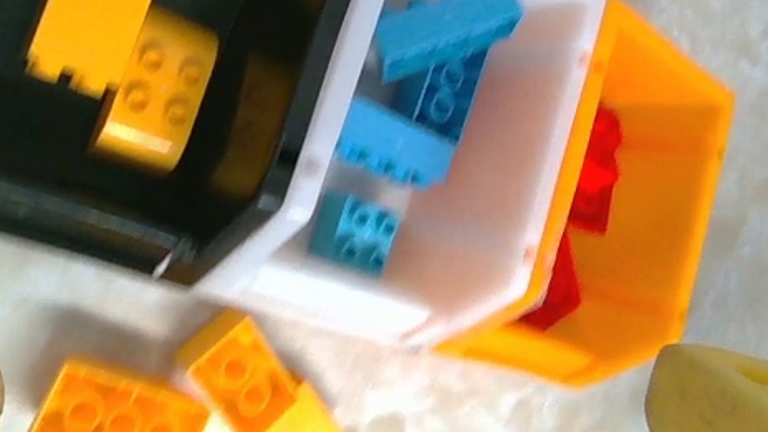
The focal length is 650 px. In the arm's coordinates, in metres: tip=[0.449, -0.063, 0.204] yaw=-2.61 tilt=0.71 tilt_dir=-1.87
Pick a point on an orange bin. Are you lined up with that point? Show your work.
Orange bin: at (638, 268)
Spot straight below the gripper: (88, 237)
Offset right in the picture ≈ 0.285 m
Offset up in the picture ≈ -0.036 m
Picture right, in the arm's axes = (cos(yaw), sin(yaw)) = (cos(-2.61), sin(-2.61)) = (-0.862, -0.507)
Picture up, in the arm's axes = (-sin(yaw), cos(yaw)) = (0.507, -0.862)
Move = offset right · picture right + offset up · picture up = 0.285 · (-0.862, -0.507) + (-0.036) · (0.507, -0.862) = (-0.264, -0.113) m
Goal = tip + move = (0.449, -0.063) + (-0.264, -0.113) = (0.185, -0.176) m
Length of the move = √((-0.264)² + (-0.113)²) = 0.287 m
Lined up (within 0.02 m)? 0.287 ≥ 0.02, so no
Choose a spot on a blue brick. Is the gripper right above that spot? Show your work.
Blue brick: at (432, 33)
Spot straight below the gripper: (88, 237)
Offset right in the picture ≈ 0.138 m
Offset up in the picture ≈ 0.078 m
Picture right, in the arm's axes = (cos(yaw), sin(yaw)) = (cos(-2.61), sin(-2.61)) = (-0.862, -0.507)
Picture up, in the arm's axes = (-sin(yaw), cos(yaw)) = (0.507, -0.862)
Move = offset right · picture right + offset up · picture up = 0.138 · (-0.862, -0.507) + 0.078 · (0.507, -0.862) = (-0.079, -0.137) m
Goal = tip + move = (0.449, -0.063) + (-0.079, -0.137) = (0.370, -0.200) m
Length of the move = √((-0.079)² + (-0.137)²) = 0.158 m
Lined up (within 0.02 m)? 0.158 ≥ 0.02, so no
